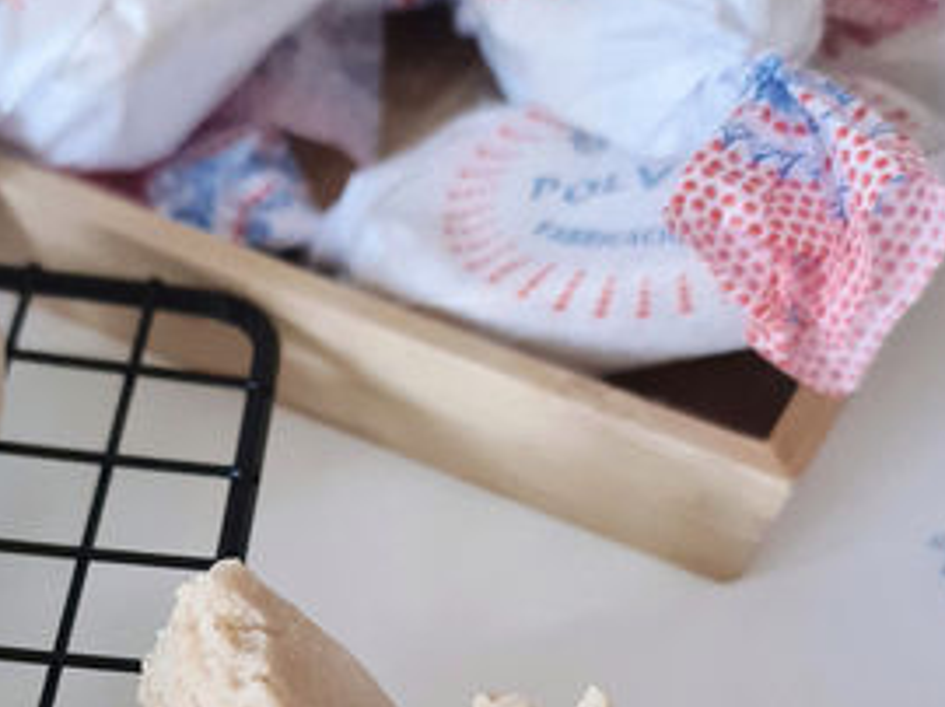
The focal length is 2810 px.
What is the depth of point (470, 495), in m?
0.315
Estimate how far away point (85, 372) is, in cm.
32.7
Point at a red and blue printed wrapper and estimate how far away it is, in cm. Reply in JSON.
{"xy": [152, 19], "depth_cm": 31.3}
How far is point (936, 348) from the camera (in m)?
0.333
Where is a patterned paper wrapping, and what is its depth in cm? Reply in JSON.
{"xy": [533, 239], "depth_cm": 31.0}
